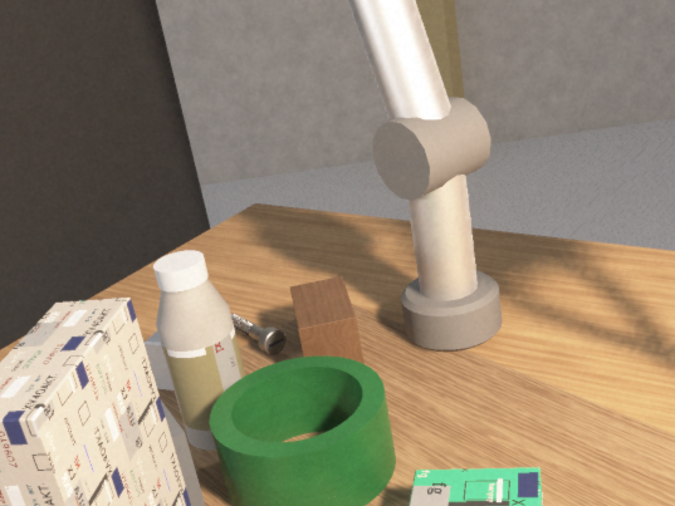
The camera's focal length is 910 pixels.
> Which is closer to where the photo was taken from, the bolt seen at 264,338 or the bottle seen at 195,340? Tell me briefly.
It's the bottle.
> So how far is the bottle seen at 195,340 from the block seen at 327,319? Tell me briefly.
My estimate is 10.4cm.
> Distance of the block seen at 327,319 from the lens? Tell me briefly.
61.2cm.
